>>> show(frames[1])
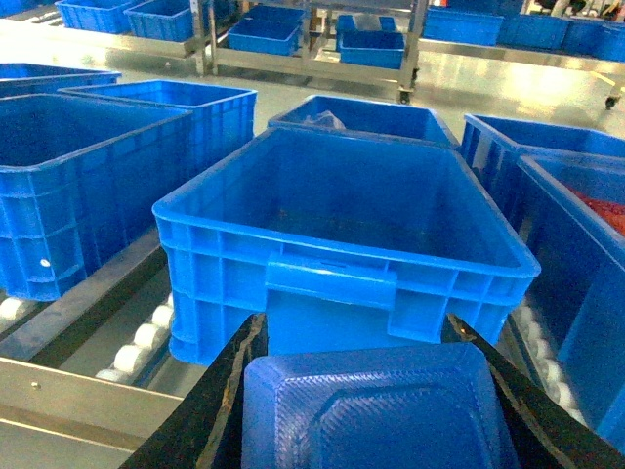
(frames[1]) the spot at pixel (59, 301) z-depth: 43.8 cm
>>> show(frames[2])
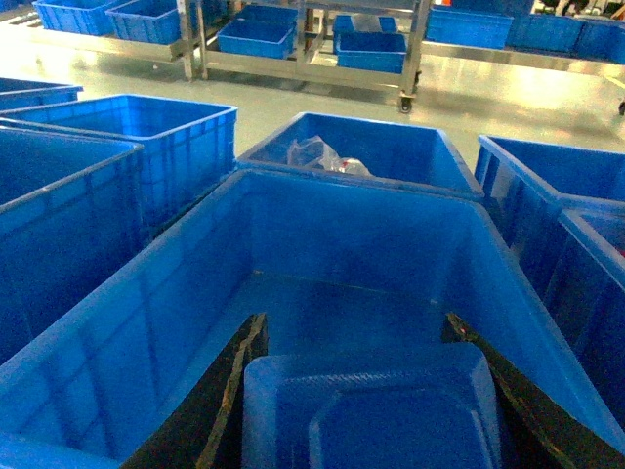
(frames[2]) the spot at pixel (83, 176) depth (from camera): 47.0 cm
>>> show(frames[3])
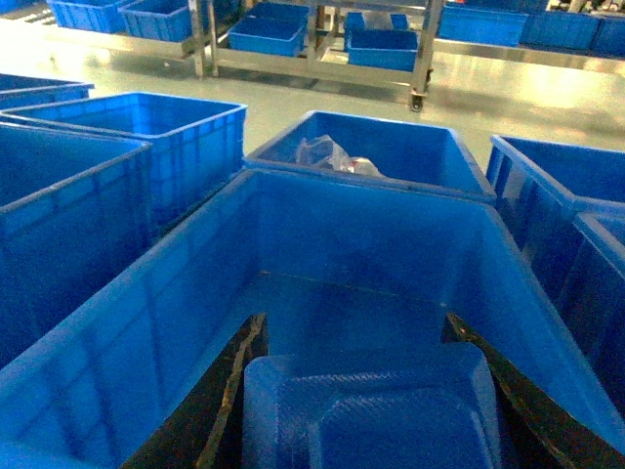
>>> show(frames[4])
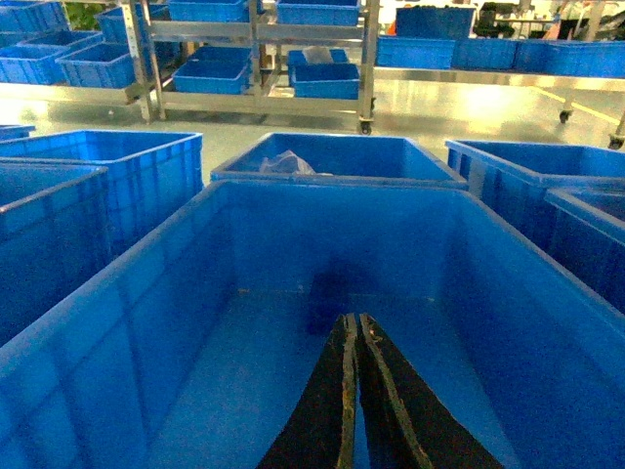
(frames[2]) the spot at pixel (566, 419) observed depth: 6.2 cm
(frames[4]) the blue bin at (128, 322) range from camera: 26.8 cm
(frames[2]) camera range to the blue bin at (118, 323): 27.8 cm
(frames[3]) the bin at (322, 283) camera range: 57.4 cm
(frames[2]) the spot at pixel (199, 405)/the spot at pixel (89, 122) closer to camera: the spot at pixel (199, 405)
